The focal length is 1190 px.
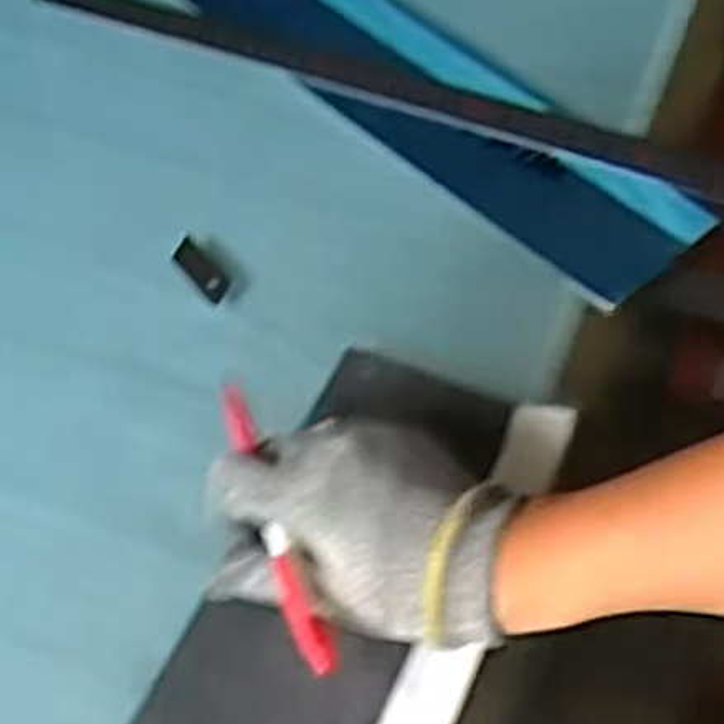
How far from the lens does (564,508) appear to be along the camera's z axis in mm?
454

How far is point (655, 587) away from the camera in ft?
1.41

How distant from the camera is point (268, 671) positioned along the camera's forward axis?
0.49 metres

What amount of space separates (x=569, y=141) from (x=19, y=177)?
31.7 centimetres

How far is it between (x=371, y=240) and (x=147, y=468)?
0.17 meters

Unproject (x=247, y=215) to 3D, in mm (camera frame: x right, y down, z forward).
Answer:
(-62, -80, 645)

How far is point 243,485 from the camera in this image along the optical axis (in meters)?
0.48

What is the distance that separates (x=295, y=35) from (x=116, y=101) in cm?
12.0

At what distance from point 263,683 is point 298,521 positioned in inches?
2.92

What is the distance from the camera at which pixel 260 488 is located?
477 millimetres

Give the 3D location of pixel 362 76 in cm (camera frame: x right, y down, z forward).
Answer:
(0.1, -17.4, 71.7)

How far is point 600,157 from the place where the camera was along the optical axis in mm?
655

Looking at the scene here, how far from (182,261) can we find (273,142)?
9.9 cm

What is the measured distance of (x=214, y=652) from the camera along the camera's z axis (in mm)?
496

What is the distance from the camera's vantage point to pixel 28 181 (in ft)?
2.25

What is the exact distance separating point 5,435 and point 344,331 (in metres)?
0.18

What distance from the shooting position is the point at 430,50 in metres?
0.72

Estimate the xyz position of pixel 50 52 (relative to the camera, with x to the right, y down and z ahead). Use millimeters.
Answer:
(-194, -194, 738)
